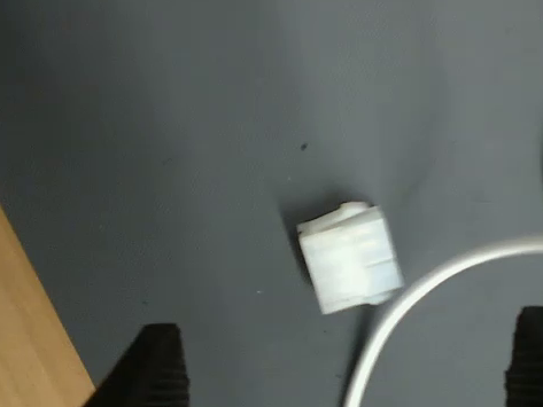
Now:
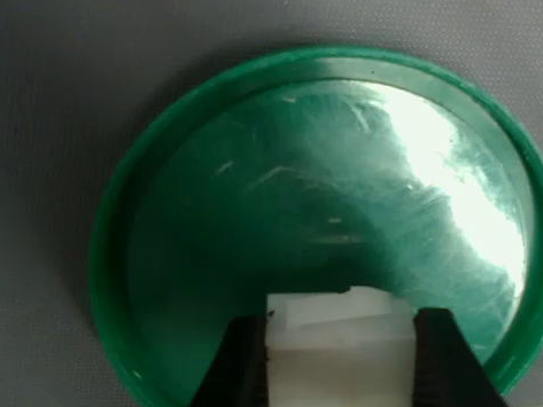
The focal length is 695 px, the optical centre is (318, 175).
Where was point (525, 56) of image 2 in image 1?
out of view
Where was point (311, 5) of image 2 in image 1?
out of view
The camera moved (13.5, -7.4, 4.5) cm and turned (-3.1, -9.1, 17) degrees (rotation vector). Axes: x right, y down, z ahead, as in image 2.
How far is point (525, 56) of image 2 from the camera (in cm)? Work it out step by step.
In image 1: out of view, so can't triangulate
Estimated depth ~ 12.6 cm
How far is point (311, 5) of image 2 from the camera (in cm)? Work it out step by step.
In image 1: out of view, so can't triangulate
Estimated depth ~ 12.0 cm
